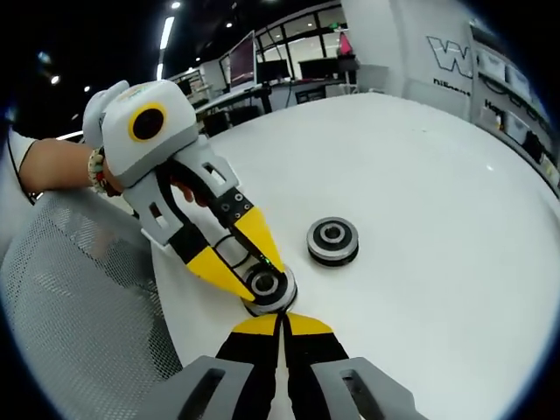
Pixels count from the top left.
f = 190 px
Estimate depth: the spot at pixel x=355, y=74. A rough figure will do. Answer: 61 inches from the camera.
Camera distance of the spot at pixel x=280, y=277? A rough figure will do. Answer: Maybe 5 inches.
How far away does the spot at pixel x=354, y=272 sit from the point where this was shot? A rough figure will do. Answer: 5 inches from the camera.
What depth does the camera see the spot at pixel x=335, y=103 at? A rough figure will do. Answer: I'd say 22 inches.
Can you tell me whether the spot at pixel x=201, y=73 or the spot at pixel x=269, y=126 is closer to the camera? Answer: That's the spot at pixel x=269, y=126.
Depth to the spot at pixel x=220, y=87, please. A rough figure will do. Answer: Approximately 148 inches.
I'm wondering how far the spot at pixel x=335, y=103 is from the spot at pixel x=201, y=73. A rough figure will do. Answer: Looks like 190 inches.
Say how far the spot at pixel x=355, y=74 is from the spot at pixel x=280, y=277. A rough figure will do. Answer: Best guess: 97 inches.
